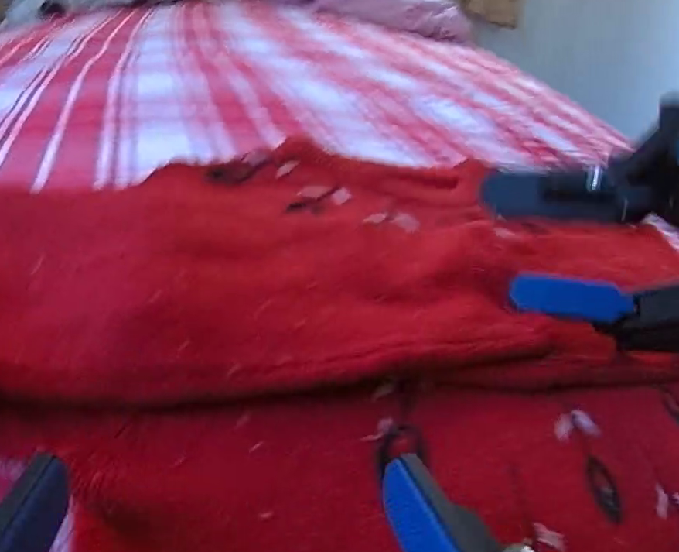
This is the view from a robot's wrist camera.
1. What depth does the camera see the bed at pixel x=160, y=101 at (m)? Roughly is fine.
0.39 metres
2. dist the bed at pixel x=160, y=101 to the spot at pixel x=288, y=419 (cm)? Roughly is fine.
35 centimetres
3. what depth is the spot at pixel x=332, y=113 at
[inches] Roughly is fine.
17 inches
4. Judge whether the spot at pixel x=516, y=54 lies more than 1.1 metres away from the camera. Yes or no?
Yes
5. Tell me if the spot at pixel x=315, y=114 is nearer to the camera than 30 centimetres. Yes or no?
No
